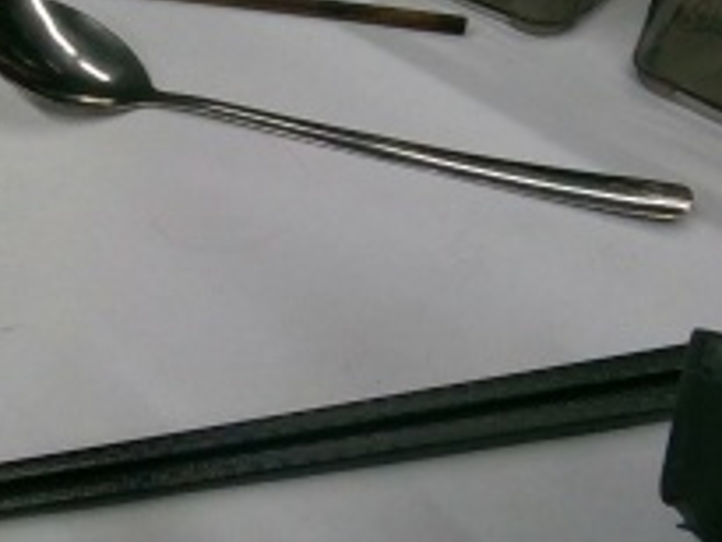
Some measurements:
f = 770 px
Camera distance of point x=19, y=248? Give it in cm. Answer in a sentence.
Point x=19, y=248 appears at a camera distance of 17 cm.
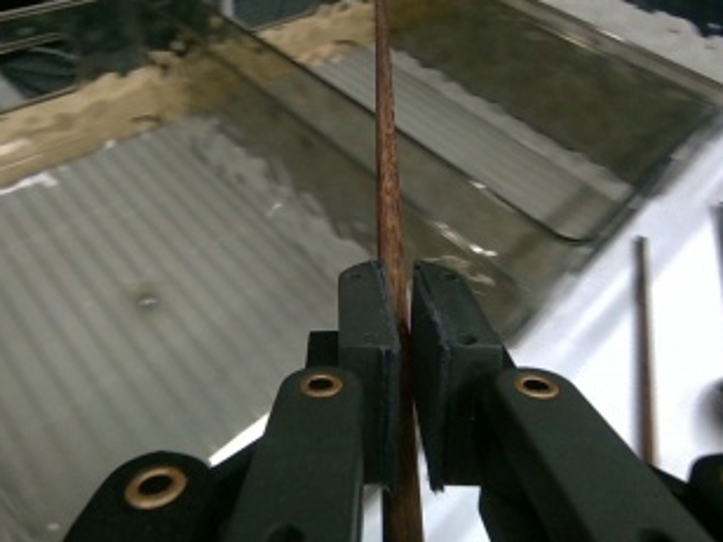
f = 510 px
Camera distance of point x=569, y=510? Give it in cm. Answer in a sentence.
Point x=569, y=510 appears at a camera distance of 5 cm.
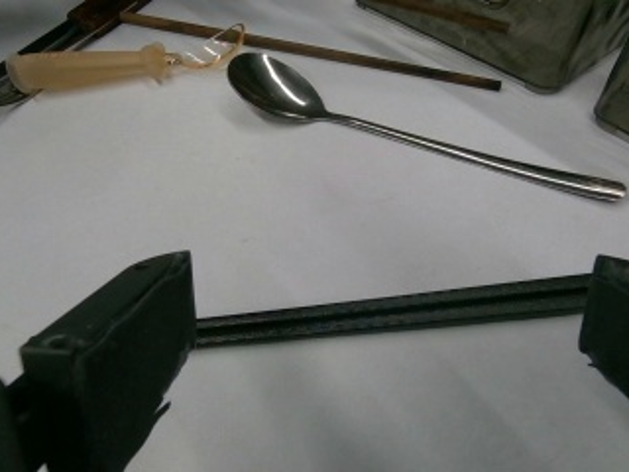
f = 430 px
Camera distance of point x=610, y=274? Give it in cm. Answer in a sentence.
Point x=610, y=274 appears at a camera distance of 8 cm.
